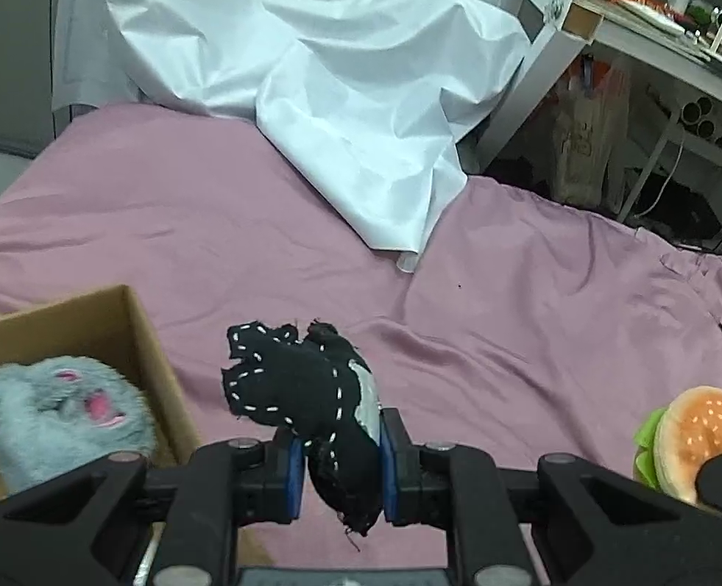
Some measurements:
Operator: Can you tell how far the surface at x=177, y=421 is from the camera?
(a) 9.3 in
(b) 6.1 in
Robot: (a) 9.3 in
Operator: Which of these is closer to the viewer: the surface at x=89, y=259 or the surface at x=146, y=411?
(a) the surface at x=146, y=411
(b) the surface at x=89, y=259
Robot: (a) the surface at x=146, y=411
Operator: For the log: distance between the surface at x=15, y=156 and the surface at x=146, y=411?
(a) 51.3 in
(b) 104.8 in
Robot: (a) 51.3 in
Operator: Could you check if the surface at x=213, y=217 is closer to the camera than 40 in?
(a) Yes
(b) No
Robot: (a) Yes
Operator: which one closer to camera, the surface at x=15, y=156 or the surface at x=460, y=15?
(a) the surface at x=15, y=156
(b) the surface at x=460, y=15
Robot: (b) the surface at x=460, y=15
